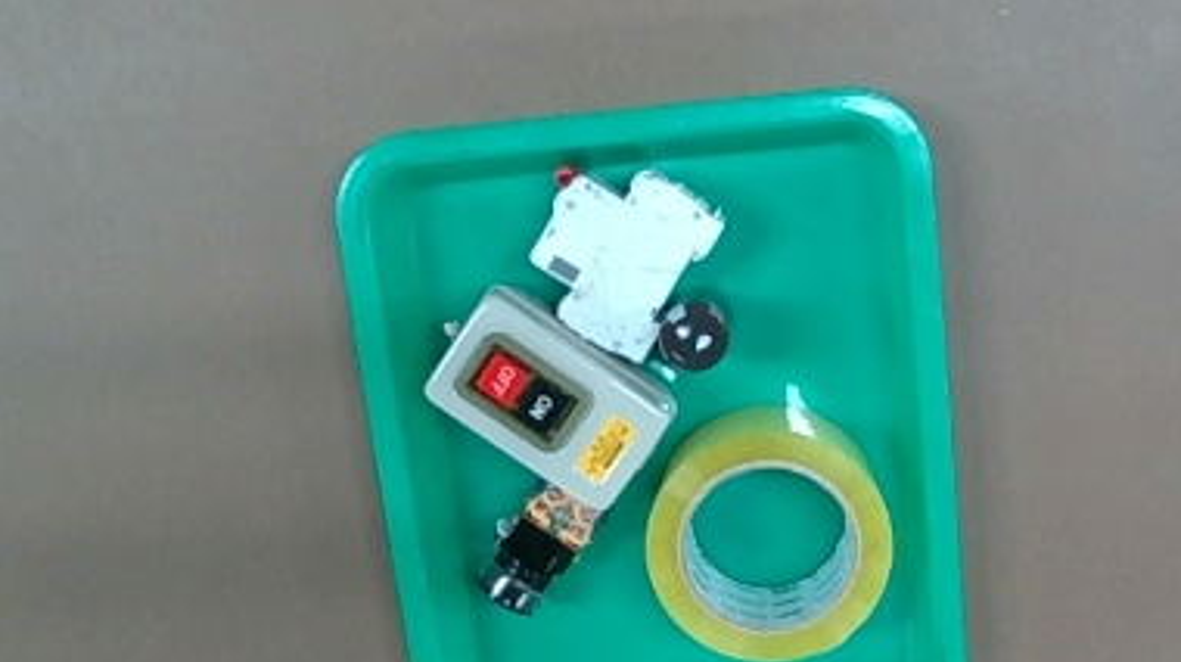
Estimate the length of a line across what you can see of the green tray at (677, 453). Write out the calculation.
Physical span ≈ 26.1 cm
Edges: (381, 484), (950, 426)
Apparent span = √((950 - 381)² + (484 - 426)²) = 572 px
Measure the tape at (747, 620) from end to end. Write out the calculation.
Physical span ≈ 11.5 cm
Edges: (727, 418), (807, 657)
Apparent span = √((807 - 727)² + (657 - 418)²) = 252 px
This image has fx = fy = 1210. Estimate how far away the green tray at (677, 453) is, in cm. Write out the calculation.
Distance = focal length × physical span / apparent span = 1210 × 26.1 / 572 = 55.2 cm
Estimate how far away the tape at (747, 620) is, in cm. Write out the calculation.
Distance = focal length × physical span / apparent span = 1210 × 11.5 / 252 = 55.2 cm
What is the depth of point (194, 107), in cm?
54.1
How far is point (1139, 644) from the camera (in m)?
0.605
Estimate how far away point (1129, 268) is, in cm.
56.5
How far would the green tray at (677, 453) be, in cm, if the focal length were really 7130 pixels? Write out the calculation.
Distance = focal length × physical span / apparent span = 7130 × 26.1 / 572 = 325.3 cm
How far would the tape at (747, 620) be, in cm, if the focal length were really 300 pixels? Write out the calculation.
Distance = focal length × physical span / apparent span = 300 × 11.5 / 252 = 13.7 cm
